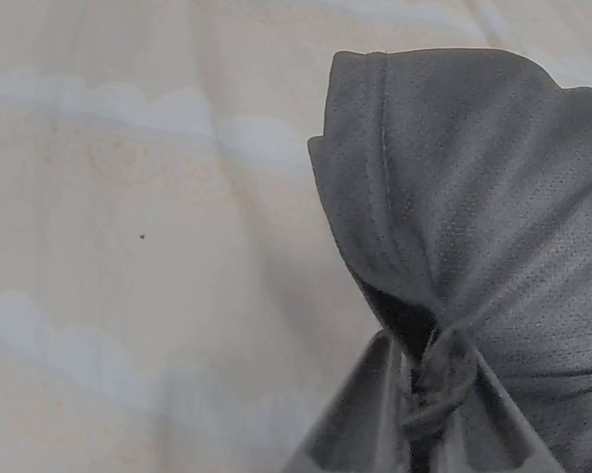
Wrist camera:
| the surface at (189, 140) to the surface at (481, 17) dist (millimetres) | 128 |
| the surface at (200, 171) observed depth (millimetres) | 110 |
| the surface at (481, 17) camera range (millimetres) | 121 |
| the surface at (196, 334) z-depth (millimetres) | 96 |
